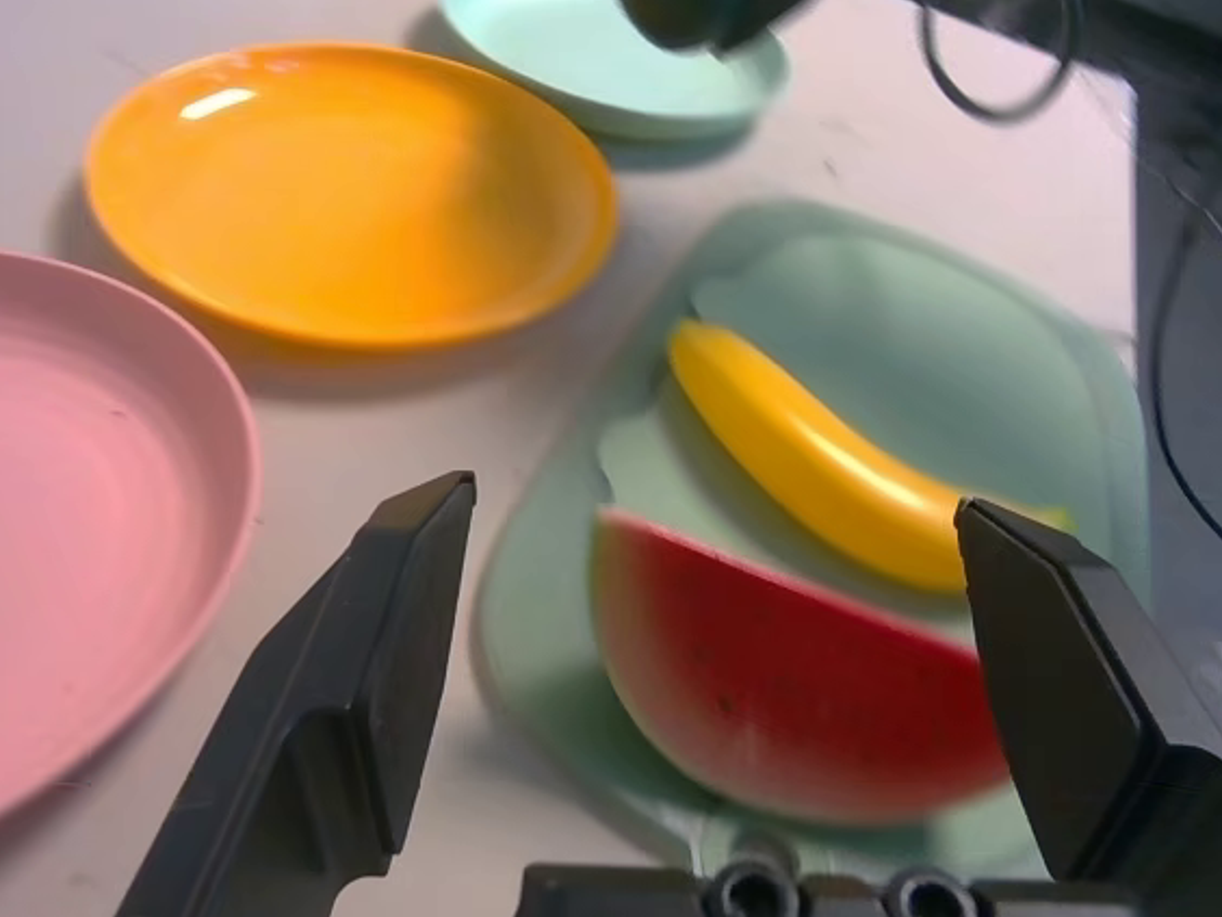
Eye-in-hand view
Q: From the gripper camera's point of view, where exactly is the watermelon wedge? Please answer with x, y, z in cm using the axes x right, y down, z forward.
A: (3.6, 5.4, 20.3)
